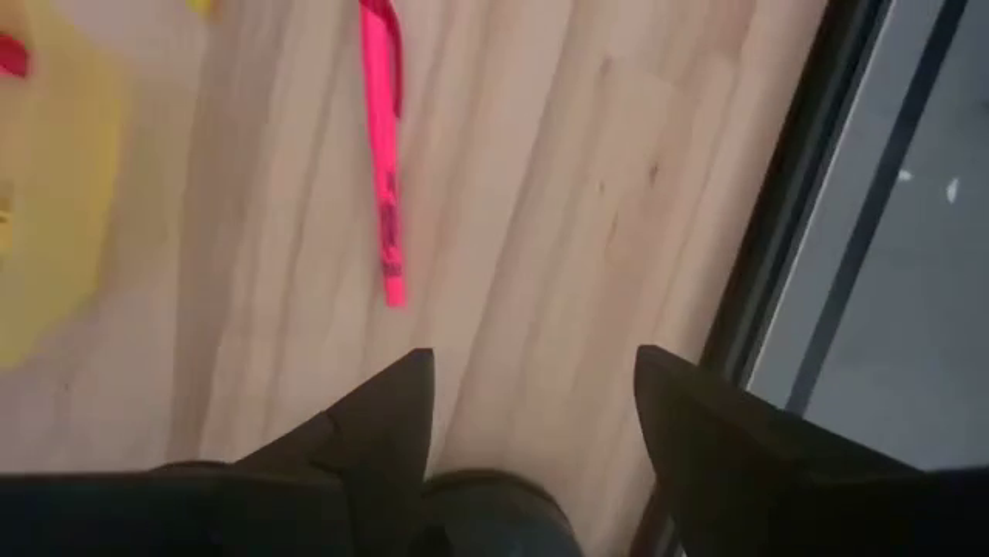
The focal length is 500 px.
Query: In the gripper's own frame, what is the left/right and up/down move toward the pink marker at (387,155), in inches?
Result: It's 2.2 in to the left and 1.2 in up in the gripper's frame.
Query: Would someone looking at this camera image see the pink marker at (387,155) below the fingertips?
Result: No.
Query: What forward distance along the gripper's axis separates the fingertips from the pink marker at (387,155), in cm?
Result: The pink marker at (387,155) is 12.9 cm ahead.
